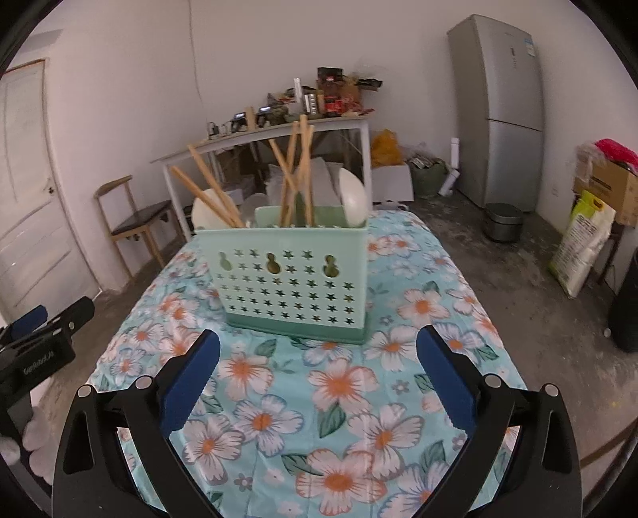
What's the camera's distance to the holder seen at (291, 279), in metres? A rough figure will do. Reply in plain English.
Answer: Looks like 0.25 m.
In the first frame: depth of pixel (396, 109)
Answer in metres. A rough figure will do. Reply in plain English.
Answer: I'd estimate 1.78 m.
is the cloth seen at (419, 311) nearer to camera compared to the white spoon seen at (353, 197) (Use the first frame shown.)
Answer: No.
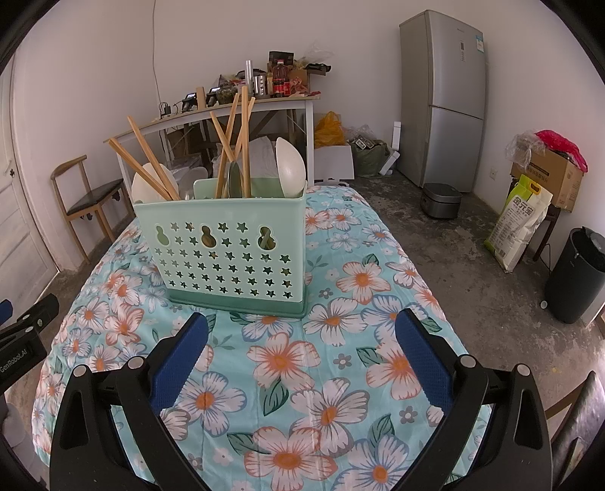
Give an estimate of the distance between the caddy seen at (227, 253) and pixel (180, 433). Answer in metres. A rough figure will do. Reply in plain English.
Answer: It comes to 0.18 m.
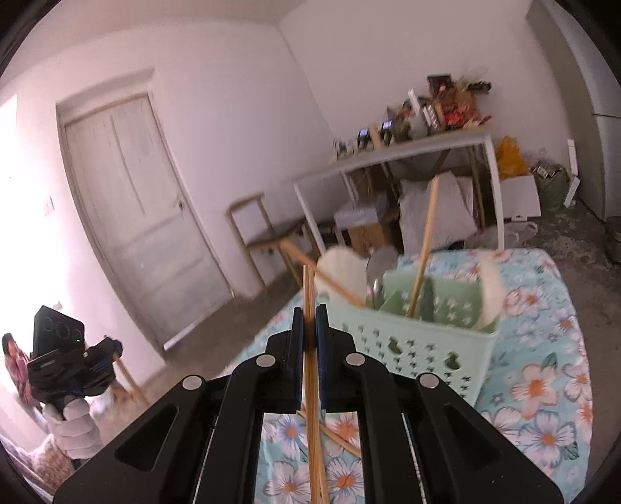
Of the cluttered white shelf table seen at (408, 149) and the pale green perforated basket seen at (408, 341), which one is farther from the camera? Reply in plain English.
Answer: The cluttered white shelf table lies farther out.
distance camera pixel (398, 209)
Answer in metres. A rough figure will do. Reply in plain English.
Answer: About 1.41 m.
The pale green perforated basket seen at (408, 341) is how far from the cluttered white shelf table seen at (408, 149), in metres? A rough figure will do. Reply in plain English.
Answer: Around 0.93 m.
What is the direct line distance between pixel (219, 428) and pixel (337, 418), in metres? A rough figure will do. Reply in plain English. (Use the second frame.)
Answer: 0.10 m
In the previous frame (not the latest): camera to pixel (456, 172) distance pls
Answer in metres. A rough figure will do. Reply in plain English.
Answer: Close to 1.60 m.
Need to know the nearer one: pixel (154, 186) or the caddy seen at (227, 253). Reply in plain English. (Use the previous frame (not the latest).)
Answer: pixel (154, 186)
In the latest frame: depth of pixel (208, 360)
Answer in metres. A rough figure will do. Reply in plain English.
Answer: About 1.27 m.
